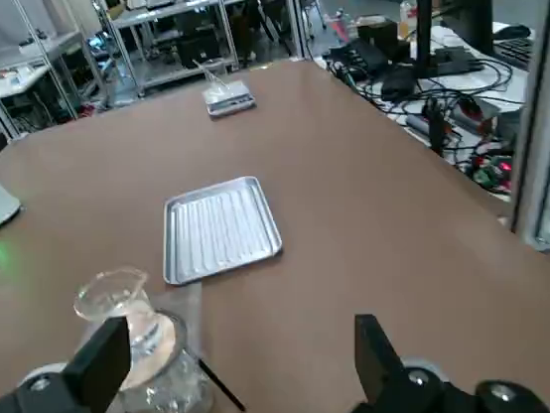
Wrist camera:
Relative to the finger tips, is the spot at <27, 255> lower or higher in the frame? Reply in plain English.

In the frame, the spot at <27, 255> appears higher than the finger tips.

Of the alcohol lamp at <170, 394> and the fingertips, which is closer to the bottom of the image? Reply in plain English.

The alcohol lamp at <170, 394> is nearer the bottom of the image than the fingertips.

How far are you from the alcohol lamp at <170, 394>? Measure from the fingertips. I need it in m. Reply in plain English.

Distance is 0.309 meters.

